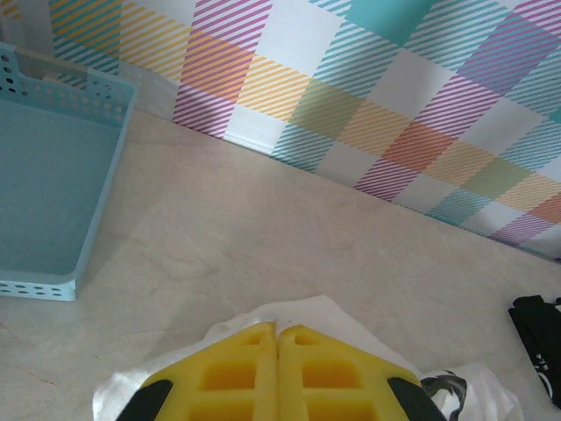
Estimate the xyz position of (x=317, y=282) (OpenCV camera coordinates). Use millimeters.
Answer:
(61, 103, 498)

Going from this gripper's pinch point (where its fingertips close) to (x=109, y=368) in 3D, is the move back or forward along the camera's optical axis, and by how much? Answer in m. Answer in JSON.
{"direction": "forward", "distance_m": 0.252}

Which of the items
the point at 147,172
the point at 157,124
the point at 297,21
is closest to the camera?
the point at 297,21

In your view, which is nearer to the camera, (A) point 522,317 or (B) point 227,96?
(B) point 227,96

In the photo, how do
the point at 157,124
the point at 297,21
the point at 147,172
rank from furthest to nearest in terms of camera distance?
the point at 157,124 → the point at 147,172 → the point at 297,21

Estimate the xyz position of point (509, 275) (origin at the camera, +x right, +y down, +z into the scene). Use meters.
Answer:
(0.469, 0.128, 0.682)

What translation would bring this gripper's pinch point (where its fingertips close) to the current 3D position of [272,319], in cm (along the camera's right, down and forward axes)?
(-0.5, 10.3, 34.8)

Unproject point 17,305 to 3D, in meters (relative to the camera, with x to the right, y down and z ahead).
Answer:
(-0.261, 0.095, 0.344)

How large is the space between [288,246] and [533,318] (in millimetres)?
448

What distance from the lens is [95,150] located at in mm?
472

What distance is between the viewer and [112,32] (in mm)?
453

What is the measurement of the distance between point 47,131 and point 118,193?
131mm

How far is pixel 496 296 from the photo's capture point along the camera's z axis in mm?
633

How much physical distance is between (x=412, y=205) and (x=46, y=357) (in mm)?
634

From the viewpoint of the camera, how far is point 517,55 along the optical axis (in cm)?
44.1

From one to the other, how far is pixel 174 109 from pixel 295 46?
21.6 cm

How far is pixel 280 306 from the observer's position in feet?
1.491

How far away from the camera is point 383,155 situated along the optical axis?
23.32 inches

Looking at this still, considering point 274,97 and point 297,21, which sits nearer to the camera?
point 297,21

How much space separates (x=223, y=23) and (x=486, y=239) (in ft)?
2.160

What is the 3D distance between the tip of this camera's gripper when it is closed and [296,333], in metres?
0.011

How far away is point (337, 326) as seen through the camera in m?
0.471

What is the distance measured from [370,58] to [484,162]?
0.294m

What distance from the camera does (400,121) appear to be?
53.6cm

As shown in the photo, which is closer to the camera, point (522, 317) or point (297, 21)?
point (297, 21)

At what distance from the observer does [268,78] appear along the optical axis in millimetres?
493

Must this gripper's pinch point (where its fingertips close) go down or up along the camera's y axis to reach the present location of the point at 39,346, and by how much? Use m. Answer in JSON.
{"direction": "down", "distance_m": 0.096}
